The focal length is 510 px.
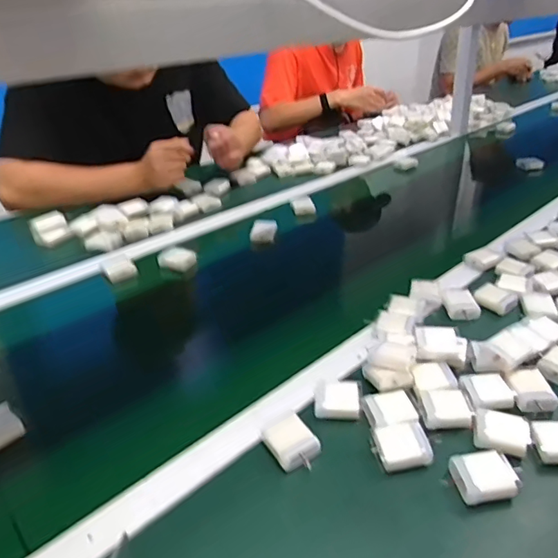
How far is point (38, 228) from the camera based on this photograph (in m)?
0.912

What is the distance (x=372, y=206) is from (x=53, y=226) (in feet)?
4.090

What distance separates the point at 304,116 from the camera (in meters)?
1.612

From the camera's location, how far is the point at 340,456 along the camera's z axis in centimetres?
50.1

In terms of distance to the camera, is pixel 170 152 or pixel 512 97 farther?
pixel 512 97

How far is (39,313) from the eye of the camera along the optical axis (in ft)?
7.001

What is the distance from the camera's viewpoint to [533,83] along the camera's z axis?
208.1 cm

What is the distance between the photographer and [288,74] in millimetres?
1634

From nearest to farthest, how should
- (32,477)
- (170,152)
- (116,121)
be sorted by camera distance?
(170,152) < (116,121) < (32,477)

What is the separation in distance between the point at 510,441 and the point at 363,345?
201mm

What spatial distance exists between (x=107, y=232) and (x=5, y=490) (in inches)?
81.38

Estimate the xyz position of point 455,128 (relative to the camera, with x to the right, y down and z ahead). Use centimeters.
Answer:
(50.8, -43.3, 140.1)

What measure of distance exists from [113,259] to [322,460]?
49.7cm

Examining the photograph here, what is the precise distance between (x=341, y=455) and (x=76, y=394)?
2079 millimetres

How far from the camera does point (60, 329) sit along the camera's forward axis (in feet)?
7.304

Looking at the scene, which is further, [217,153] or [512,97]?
[512,97]

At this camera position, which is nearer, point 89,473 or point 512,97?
point 512,97

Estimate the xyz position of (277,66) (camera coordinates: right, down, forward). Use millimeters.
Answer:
(-4, -690, 1608)

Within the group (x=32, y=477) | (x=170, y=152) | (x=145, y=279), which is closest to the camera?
(x=145, y=279)

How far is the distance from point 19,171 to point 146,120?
394 millimetres

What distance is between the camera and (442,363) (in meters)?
0.583

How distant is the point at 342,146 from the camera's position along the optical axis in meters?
1.264

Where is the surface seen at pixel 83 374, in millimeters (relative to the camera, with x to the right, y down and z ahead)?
(-838, 406, 2294)
